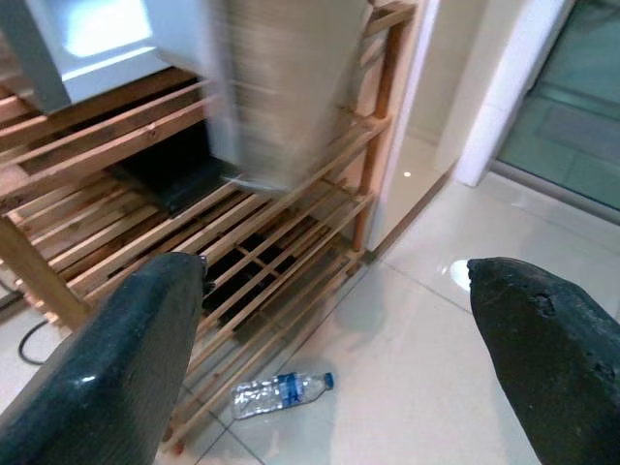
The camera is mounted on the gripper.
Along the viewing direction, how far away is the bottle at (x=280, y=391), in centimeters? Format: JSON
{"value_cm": 77}
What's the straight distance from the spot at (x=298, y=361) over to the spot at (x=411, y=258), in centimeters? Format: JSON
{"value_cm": 41}
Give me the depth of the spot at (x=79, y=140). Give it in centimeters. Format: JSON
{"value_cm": 29}
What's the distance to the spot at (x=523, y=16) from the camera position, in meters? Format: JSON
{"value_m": 0.92}
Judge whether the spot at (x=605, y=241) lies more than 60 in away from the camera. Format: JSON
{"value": false}
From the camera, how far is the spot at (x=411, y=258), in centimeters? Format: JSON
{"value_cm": 106}
